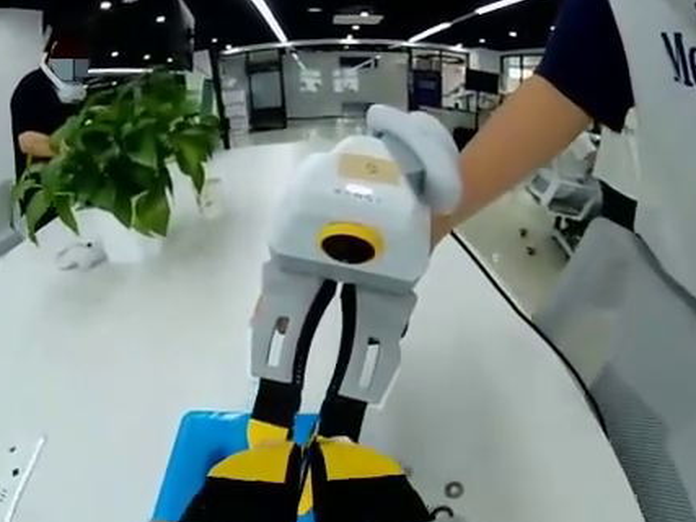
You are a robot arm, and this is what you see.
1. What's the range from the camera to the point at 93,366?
0.318 meters.
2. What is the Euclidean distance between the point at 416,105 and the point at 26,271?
6.429 meters.
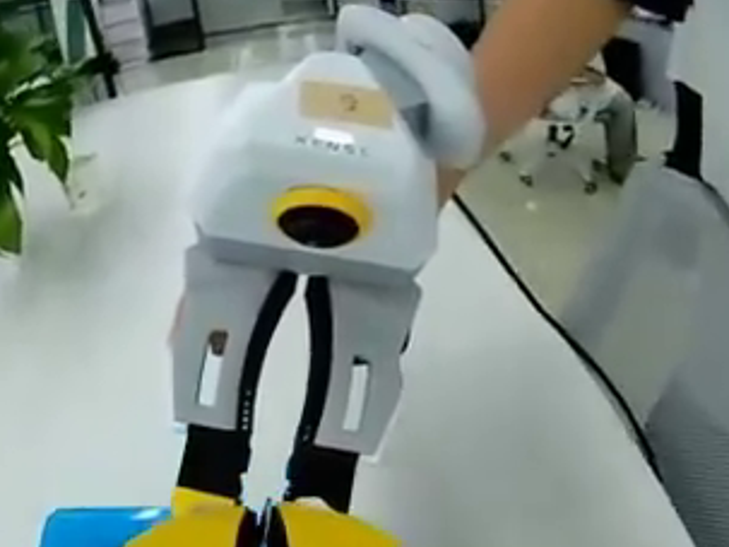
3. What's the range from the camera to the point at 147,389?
0.390 meters.
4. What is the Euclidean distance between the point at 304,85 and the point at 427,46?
0.048 meters.
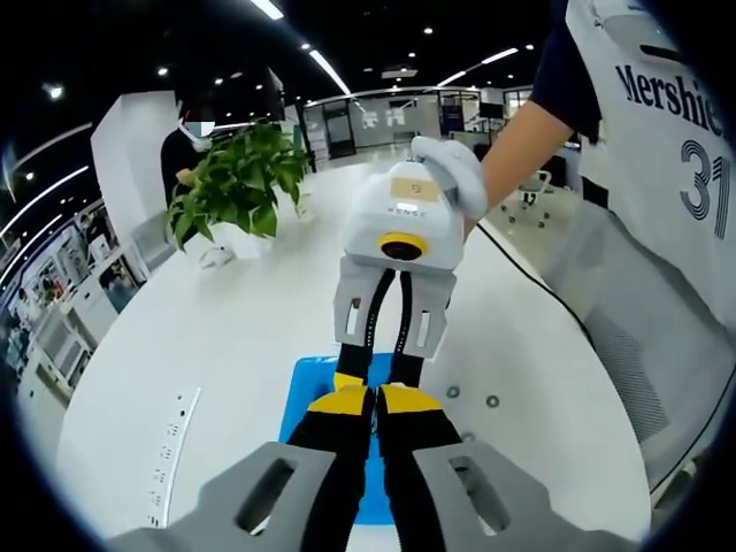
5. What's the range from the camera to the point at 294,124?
1.427 meters.
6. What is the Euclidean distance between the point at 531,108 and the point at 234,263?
0.724 meters.
